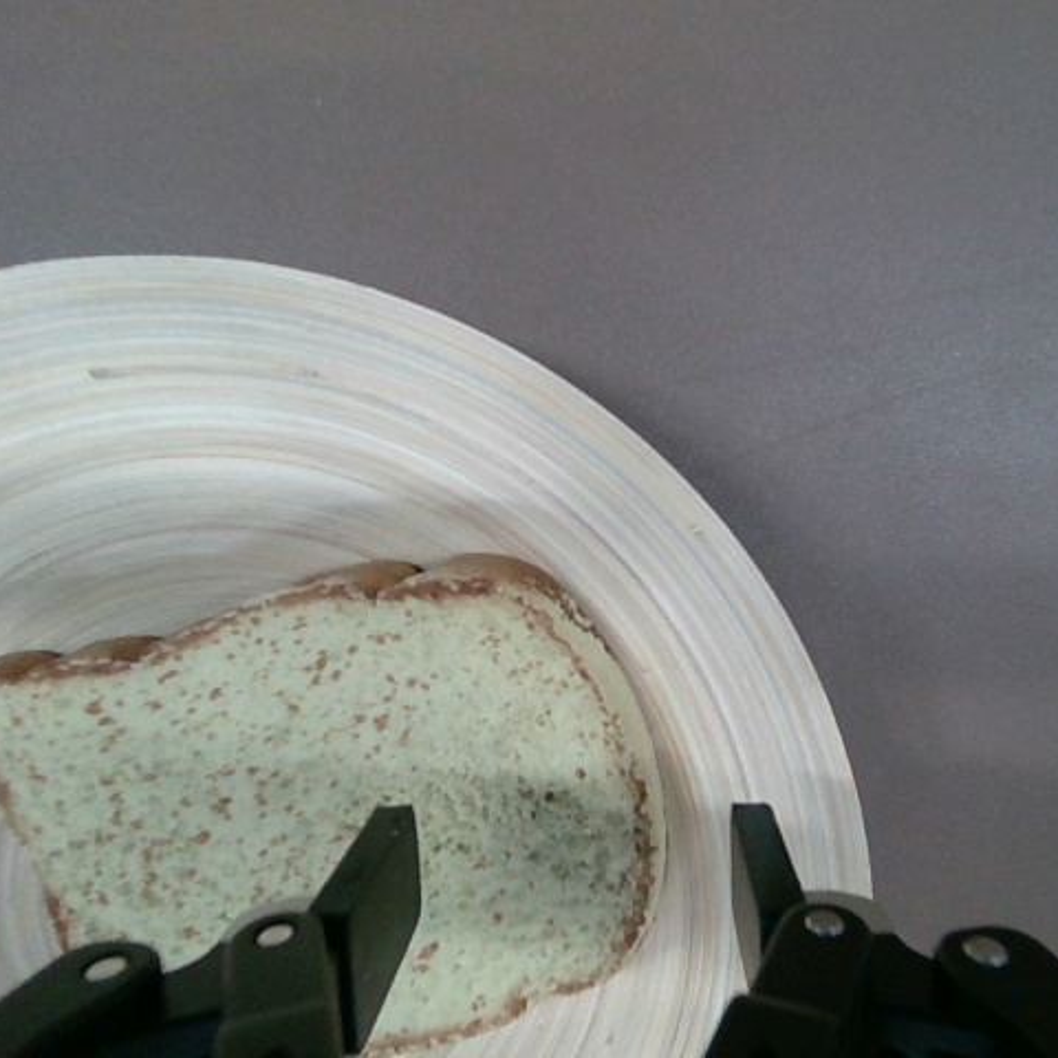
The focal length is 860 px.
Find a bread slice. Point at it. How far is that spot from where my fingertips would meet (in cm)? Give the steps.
Where the fingertips would meet: pixel (573, 843), depth: about 16.4 cm
Bread slice: pixel (186, 781), depth: about 18.8 cm
Forward = object depth - fingertip depth = 18.8 - 16.4 = 2.4 cm
Right of the fingertips: about -8.8 cm
Down from the fingertips: about -0.4 cm
Total distance = sqrt(forward^2 + right^2 + down^2) = sqrt(2.4^2 + (-8.8)^2 + (-0.4)^2) = 9.1 cm
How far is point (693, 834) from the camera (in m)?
0.20
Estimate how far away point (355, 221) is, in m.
0.21
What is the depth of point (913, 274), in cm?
21.7
